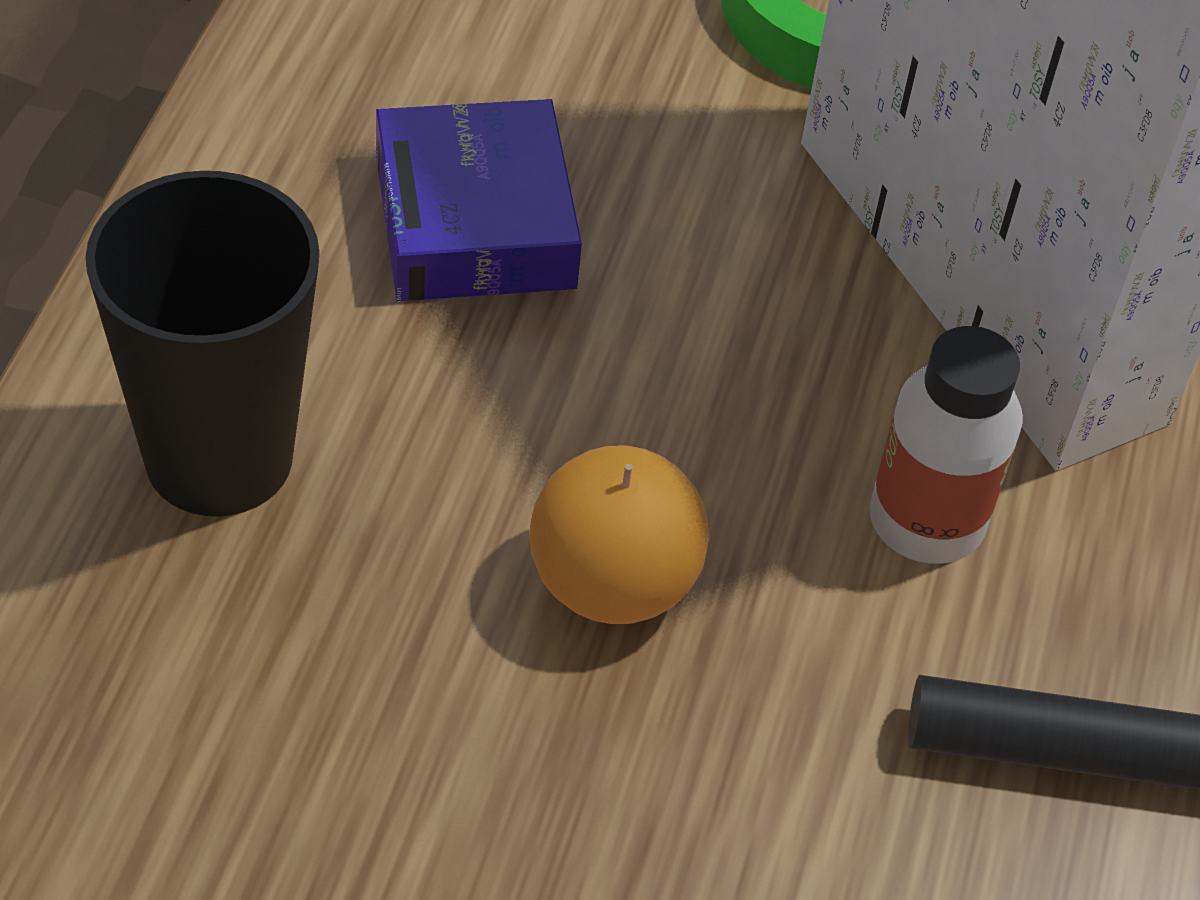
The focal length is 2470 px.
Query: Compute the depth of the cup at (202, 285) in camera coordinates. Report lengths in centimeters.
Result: About 85.7 cm from the camera.
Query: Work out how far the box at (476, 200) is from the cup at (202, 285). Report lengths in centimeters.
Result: Roughly 12.6 cm.
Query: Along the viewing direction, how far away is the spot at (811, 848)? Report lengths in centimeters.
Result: That's 80.8 cm.
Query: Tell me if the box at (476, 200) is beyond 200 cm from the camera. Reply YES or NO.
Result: NO
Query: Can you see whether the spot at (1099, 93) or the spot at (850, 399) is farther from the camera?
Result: I'd go with the spot at (850, 399).
